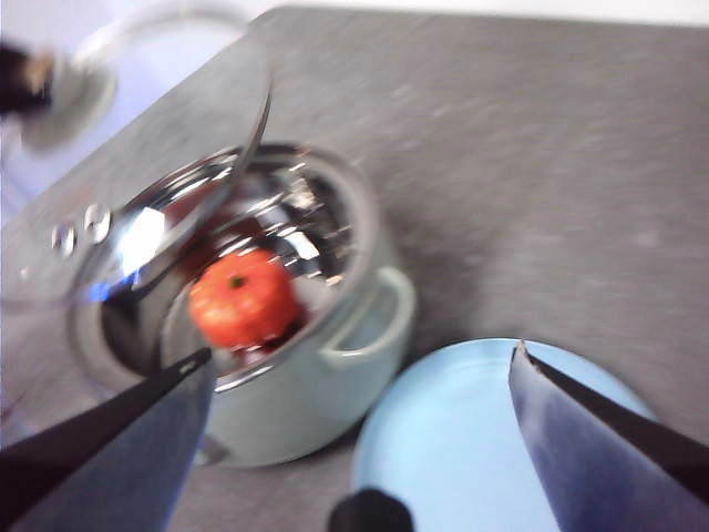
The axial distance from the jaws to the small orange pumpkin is 215 mm.
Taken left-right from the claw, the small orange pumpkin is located 85 mm left.
